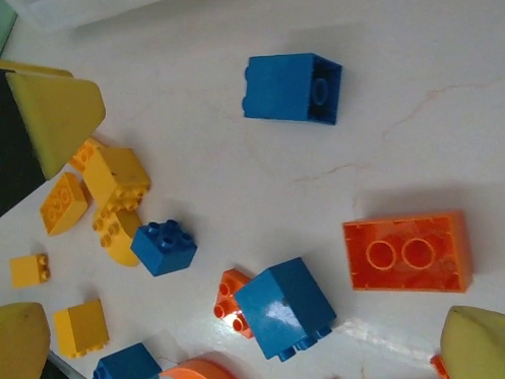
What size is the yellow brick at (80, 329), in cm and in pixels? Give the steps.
True size: about 4.1 cm
Edge pixels: (57, 335), (105, 324)
Size in the image = sqrt((105 - 57)^2 + (335 - 324)^2) = 49 px
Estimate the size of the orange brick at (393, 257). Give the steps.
True size: about 5.0 cm
Edge pixels: (349, 262), (469, 250)
Size in the image = sqrt((469 - 349)^2 + (262 - 250)^2) = 121 px
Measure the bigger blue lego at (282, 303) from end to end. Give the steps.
True size: about 4.3 cm
Edge pixels: (264, 270), (307, 347)
Size in the image = sqrt((307 - 264)^2 + (347 - 270)^2) = 88 px
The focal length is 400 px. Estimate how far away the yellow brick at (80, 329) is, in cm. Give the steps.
Distance = focal length * true size / size in the image = 400 * 4.1 / 49 = 33.5 cm
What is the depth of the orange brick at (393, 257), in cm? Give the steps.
Distance = focal length * true size / size in the image = 400 * 5.0 / 121 = 16.5 cm
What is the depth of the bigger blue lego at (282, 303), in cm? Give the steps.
Distance = focal length * true size / size in the image = 400 * 4.3 / 88 = 19.5 cm
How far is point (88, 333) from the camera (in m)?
0.348
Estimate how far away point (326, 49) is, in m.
0.214
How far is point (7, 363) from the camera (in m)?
0.079
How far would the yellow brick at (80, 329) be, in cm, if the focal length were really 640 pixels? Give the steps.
Distance = focal length * true size / size in the image = 640 * 4.1 / 49 = 53.6 cm
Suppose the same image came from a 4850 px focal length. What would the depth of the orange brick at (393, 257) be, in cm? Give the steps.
Distance = focal length * true size / size in the image = 4850 * 5.0 / 121 = 200.4 cm
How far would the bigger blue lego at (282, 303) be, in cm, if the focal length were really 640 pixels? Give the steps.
Distance = focal length * true size / size in the image = 640 * 4.3 / 88 = 31.3 cm
